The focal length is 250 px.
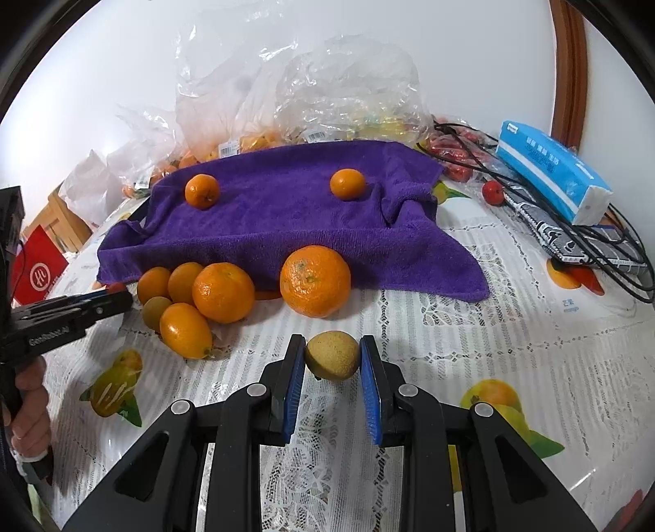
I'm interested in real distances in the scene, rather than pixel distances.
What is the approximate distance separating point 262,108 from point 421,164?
0.821ft

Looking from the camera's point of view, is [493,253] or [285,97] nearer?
[493,253]

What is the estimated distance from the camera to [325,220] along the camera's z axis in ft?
0.710

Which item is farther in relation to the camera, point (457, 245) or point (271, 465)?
point (457, 245)

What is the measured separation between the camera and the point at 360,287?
16.5 centimetres

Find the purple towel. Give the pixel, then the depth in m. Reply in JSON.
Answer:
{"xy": [287, 221], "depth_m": 0.224}

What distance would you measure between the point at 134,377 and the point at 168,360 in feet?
0.117

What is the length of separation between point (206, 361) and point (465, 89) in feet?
1.781

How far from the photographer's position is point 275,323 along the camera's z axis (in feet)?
0.511

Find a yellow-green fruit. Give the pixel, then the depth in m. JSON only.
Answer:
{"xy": [333, 355], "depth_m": 0.104}

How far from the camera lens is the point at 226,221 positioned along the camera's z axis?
9.48 inches

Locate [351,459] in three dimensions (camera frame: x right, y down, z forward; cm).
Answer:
(0.9, 8.4, 9.5)

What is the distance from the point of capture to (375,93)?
0.765 ft

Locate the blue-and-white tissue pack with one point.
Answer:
[553,172]

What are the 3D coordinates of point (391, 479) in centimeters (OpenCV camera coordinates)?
(2.6, 9.0, 8.5)

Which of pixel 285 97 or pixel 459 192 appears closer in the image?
pixel 459 192

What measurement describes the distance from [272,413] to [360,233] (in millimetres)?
110

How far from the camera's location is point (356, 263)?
0.155 meters

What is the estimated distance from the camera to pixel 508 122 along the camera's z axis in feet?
0.712

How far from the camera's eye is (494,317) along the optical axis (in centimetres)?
13.6
